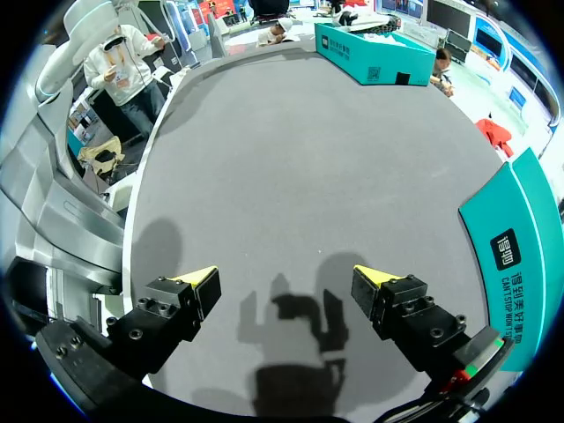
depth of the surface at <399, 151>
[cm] 29.4
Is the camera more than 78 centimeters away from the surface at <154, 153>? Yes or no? No.
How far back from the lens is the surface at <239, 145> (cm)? 34.9
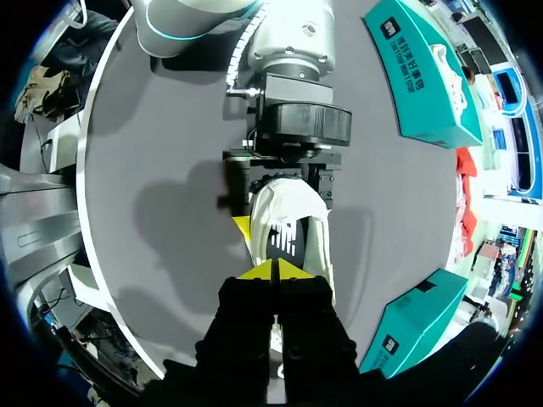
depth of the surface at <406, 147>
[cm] 29.9
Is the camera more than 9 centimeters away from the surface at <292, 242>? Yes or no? Yes.
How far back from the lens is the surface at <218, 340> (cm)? 5.2
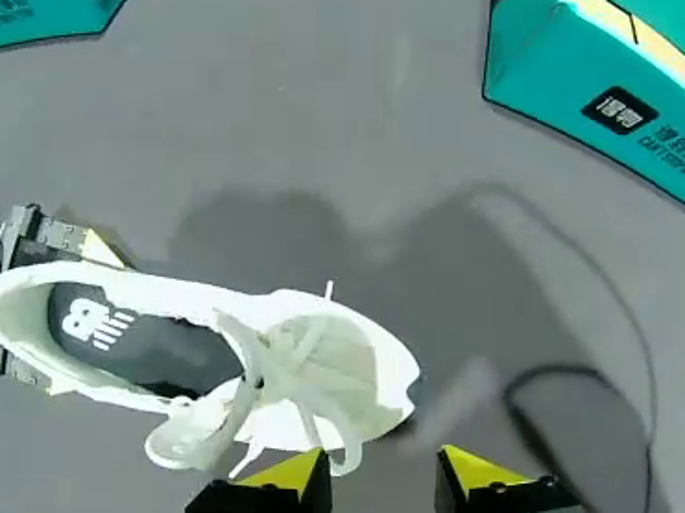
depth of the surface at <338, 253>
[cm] 29.7
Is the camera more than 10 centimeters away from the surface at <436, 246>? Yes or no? Yes.
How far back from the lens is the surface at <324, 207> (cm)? 30.2
